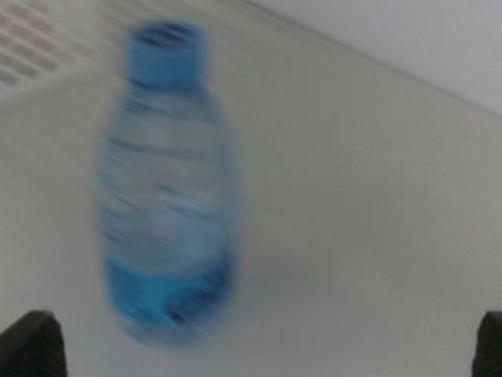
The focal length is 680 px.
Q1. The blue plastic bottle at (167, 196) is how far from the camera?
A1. 27.4 centimetres

